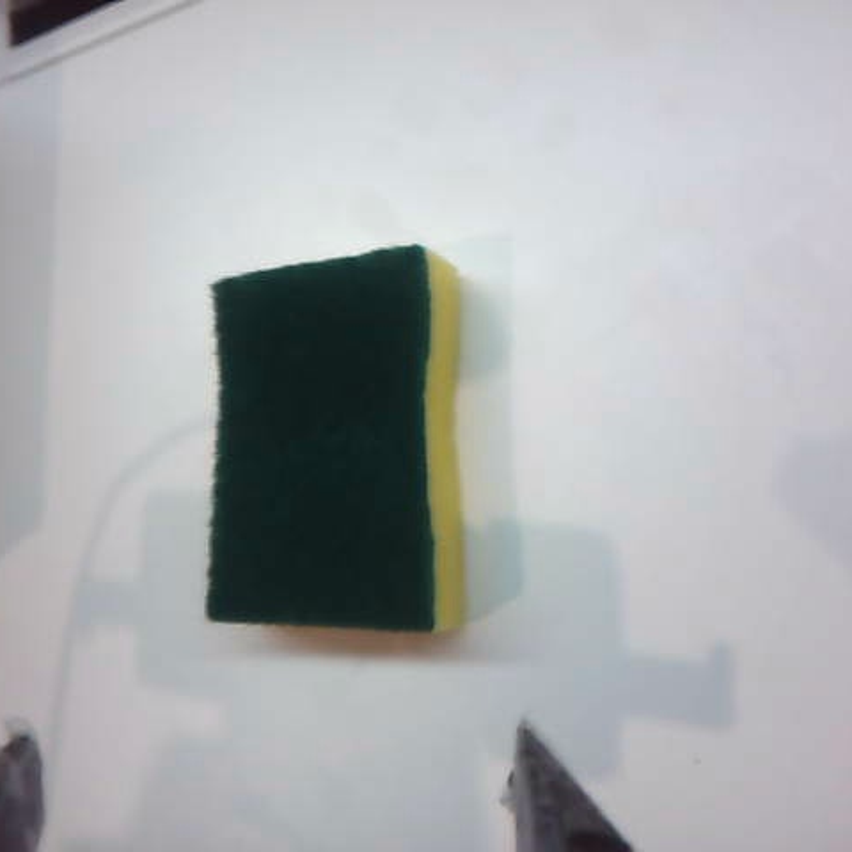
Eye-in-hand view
Give me a length estimate for the sponge. around 0.10m
What does the sponge measure across? around 0.07m
